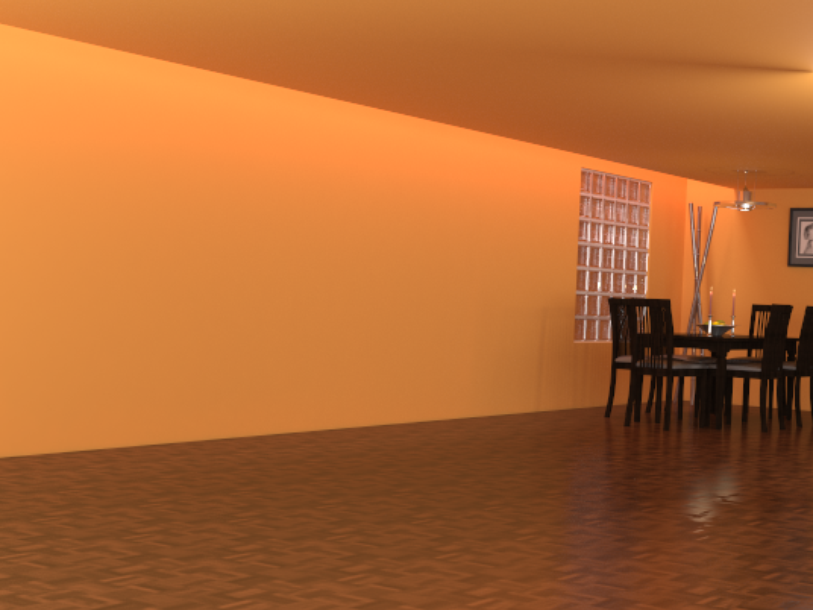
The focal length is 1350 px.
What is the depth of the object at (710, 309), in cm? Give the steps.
Endpoints: (710, 287), (710, 333)
Physical size ~ 30.4 cm
Size in the image = 333 - 287 = 46 px
Distance from the camera = focal length * physical size / size in the image = 1350 * 30.4 / 46 = 892.2 cm
